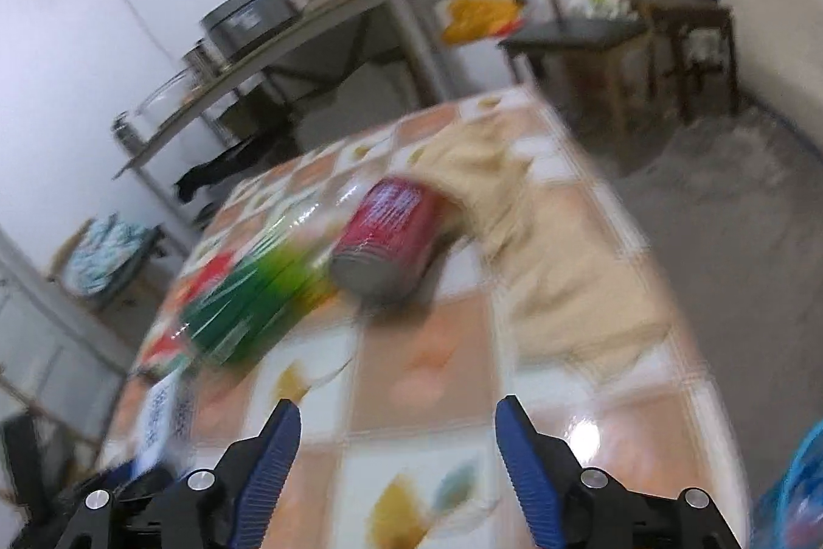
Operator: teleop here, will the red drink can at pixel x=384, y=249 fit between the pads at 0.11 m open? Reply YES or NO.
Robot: YES.
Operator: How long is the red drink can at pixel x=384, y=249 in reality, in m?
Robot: Approximately 0.105 m.
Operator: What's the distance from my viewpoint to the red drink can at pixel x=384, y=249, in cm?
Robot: Approximately 26.3 cm.
